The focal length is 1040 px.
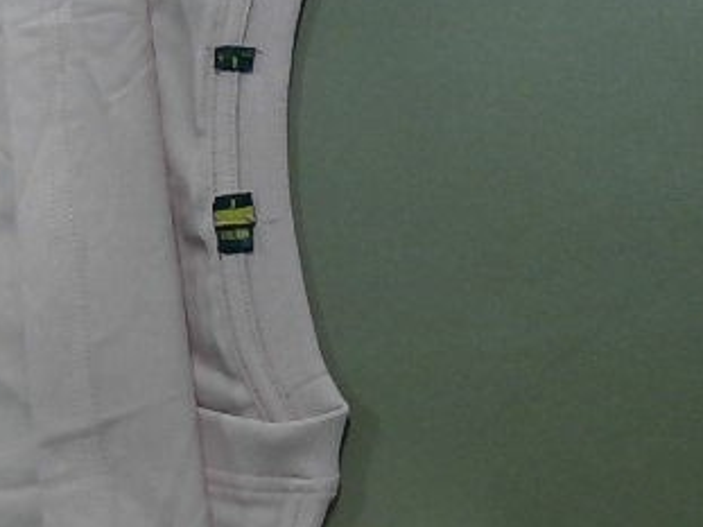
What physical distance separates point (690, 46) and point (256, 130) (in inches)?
4.87

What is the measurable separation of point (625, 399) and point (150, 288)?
0.453ft

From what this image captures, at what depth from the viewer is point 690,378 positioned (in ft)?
0.90

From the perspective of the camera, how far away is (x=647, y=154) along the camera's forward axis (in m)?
0.28

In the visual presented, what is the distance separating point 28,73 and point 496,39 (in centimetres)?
14.5

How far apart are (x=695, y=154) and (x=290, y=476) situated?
14.1cm

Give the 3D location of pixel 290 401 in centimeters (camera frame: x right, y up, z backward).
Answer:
(-1.8, -4.0, -29.8)

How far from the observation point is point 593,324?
28.1cm

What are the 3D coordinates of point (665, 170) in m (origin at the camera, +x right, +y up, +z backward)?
(0.084, 0.025, -0.281)

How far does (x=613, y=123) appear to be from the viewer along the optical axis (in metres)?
0.29

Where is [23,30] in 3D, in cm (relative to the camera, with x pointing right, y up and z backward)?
(-10.3, 7.3, -32.8)

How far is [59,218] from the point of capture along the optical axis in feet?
1.03

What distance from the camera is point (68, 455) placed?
311 millimetres

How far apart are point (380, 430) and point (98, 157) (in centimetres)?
11.8

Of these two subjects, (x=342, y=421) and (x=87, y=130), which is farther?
(x=87, y=130)

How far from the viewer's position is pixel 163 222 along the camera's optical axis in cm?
30.8

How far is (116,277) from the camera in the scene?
309 millimetres

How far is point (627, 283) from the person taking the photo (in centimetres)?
28.0

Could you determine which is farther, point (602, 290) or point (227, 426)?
point (227, 426)

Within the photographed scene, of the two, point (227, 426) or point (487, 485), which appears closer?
point (487, 485)

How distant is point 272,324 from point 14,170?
9.6 cm
